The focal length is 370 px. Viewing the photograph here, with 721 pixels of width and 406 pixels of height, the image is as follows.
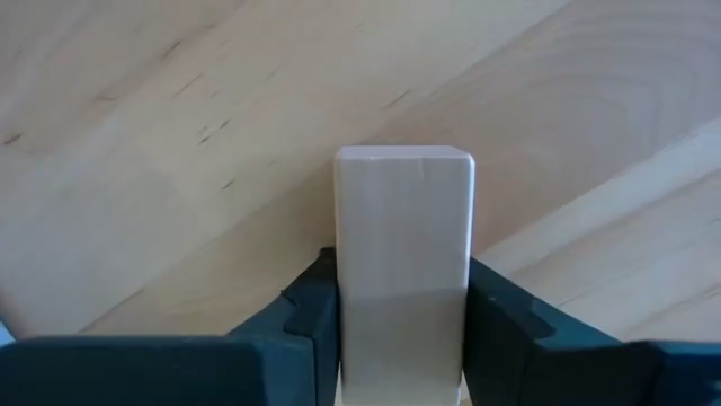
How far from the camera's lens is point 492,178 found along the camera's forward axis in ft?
0.307

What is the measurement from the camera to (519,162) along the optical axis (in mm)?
92

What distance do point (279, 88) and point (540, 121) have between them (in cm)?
6.5

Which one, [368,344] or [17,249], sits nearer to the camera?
[368,344]

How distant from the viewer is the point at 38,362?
0.116ft

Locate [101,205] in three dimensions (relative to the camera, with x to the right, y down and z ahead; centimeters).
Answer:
(-7.3, 0.0, 10.0)

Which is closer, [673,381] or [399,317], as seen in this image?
[673,381]

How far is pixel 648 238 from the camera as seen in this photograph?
9.6 cm

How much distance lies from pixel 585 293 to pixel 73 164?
0.144 metres

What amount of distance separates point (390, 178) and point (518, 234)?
5.1 cm

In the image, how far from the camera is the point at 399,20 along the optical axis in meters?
0.085

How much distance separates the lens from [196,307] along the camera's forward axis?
106 mm

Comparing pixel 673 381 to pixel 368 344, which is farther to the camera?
pixel 368 344

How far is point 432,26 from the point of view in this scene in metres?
0.085

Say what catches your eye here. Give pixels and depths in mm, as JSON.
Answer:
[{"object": "pale wooden block", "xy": [404, 265], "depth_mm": 68}]

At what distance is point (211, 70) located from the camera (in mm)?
90

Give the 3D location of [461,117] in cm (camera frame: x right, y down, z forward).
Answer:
(2.4, -2.2, 9.0)

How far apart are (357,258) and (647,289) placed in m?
0.086
